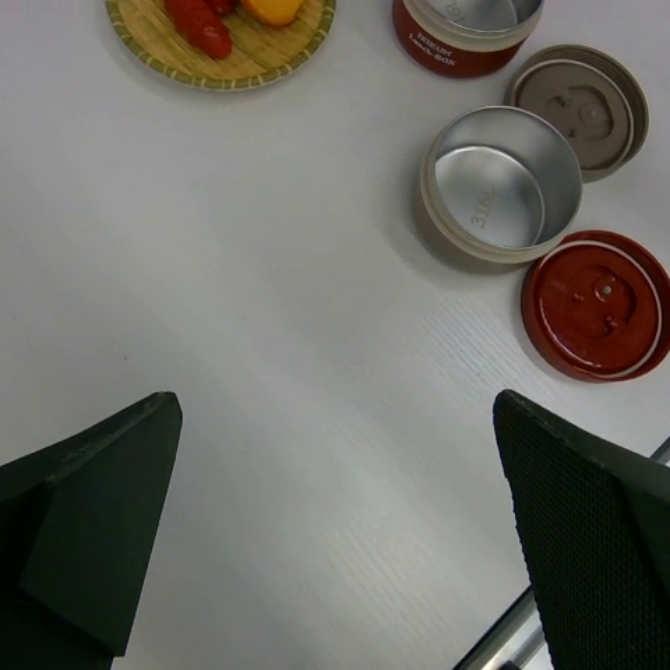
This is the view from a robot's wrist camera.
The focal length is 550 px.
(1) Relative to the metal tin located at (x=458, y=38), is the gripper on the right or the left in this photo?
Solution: left
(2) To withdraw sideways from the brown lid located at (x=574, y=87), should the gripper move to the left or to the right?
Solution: left
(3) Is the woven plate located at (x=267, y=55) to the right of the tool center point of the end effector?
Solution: no
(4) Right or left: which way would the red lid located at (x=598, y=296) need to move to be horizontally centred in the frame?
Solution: left
